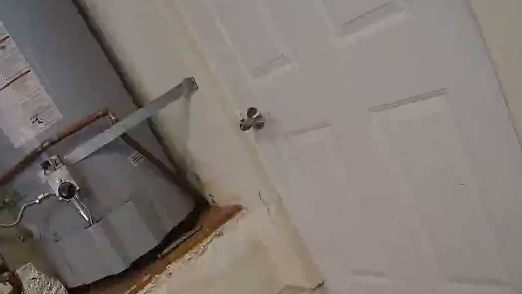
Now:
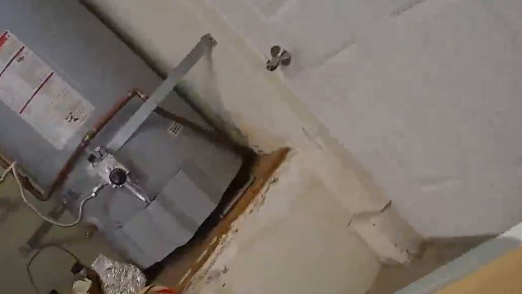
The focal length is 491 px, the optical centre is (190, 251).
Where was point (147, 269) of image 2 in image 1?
[73, 290]
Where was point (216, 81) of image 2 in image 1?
[188, 124]
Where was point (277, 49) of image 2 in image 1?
[253, 111]
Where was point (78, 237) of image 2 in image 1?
[11, 239]
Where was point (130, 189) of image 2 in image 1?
[76, 205]
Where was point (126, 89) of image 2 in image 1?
[98, 107]
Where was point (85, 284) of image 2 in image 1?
[5, 288]
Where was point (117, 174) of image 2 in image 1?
[66, 188]
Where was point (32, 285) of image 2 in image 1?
out of view
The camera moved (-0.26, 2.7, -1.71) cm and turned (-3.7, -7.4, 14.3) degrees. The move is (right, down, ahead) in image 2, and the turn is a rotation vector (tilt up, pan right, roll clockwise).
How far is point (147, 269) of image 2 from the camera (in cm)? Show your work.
Match in image 1: (73, 290)
Lens distortion: small
With the camera's turn undone = (73, 290) rotated by (3.7, 7.4, -14.3) degrees = (147, 277)
Disparity in y = 277 - 269 = 8 px, too small to triangulate
Depth: about 191.4 cm
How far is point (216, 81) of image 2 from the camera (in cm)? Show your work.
Match in image 1: (188, 124)
Lens distortion: small
With the camera's turn undone = (188, 124) rotated by (3.7, 7.4, -14.3) degrees = (215, 86)
Disparity in y = 86 - 81 = 5 px, too small to triangulate
Depth: about 173.0 cm
